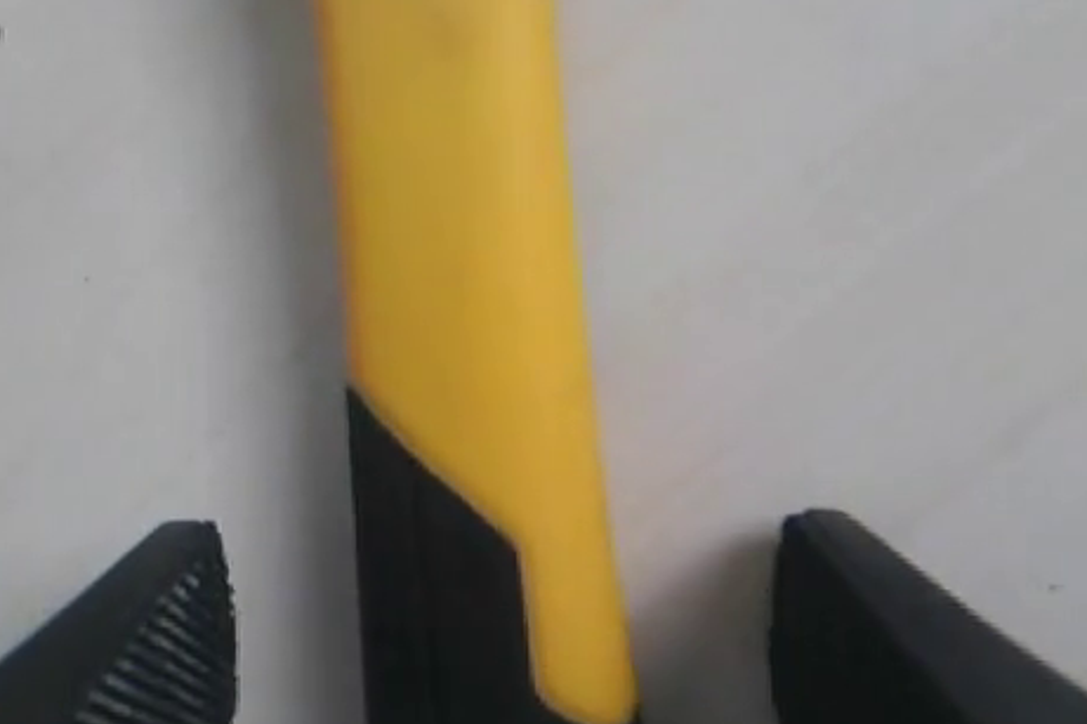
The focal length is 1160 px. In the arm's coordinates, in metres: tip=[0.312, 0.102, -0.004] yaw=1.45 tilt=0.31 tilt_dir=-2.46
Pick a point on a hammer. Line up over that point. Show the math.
Hammer: pixel (451, 232)
Spot straight below the gripper: (509, 606)
Gap right in the picture ≈ -0.006 m
Gap up in the picture ≈ 0.039 m
Picture right, in the arm's axes = (cos(yaw), sin(yaw)) = (cos(1.45), sin(1.45)) = (0.121, 0.993)
Picture up, in the arm's axes = (-sin(yaw), cos(yaw)) = (-0.993, 0.121)
Move = gap right × picture right + gap up × picture up = -0.006 × (0.121, 0.993) + 0.039 × (-0.993, 0.121) = (-0.039, -0.001) m
Target = tip + move = (0.312, 0.102) + (-0.039, -0.001) = (0.273, 0.101) m
Distance to move = √((-0.039)² + (-0.001)²) = 0.039 m
Already lined up (within 0.02 m)? 0.039 ≥ 0.02, so no
